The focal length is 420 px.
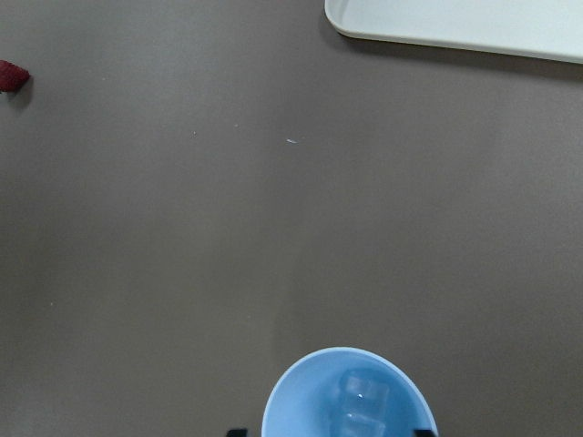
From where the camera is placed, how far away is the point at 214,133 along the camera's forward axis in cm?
35.2

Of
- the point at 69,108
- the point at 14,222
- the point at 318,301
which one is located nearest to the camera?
the point at 318,301

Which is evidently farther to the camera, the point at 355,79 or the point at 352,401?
the point at 355,79

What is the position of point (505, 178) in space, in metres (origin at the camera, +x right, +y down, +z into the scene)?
(0.139, -0.025, 0.275)

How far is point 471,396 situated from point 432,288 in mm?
65

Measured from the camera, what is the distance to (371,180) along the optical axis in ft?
0.987

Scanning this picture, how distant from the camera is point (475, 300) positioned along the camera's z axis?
0.258 metres

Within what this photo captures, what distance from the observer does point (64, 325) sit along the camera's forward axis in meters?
0.335

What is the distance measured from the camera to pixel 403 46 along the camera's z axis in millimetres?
327

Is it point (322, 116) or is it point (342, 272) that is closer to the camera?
point (342, 272)

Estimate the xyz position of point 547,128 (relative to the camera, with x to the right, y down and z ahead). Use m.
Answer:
(0.168, -0.058, 0.277)

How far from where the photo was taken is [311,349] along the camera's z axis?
27.7 centimetres

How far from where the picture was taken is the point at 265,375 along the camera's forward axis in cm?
28.0

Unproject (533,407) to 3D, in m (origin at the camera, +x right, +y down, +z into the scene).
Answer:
(0.134, 0.106, 0.234)

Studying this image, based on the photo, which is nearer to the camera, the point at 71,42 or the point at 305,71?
the point at 305,71

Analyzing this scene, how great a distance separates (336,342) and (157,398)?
134mm

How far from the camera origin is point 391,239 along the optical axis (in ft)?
0.931

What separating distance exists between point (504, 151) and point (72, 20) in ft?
1.460

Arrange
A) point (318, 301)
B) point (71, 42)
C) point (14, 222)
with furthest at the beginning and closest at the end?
point (71, 42) → point (14, 222) → point (318, 301)

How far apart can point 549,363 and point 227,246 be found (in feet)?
0.718

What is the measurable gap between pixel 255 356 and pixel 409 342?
102 millimetres

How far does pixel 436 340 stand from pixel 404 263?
0.051m

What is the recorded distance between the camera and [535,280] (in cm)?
25.3
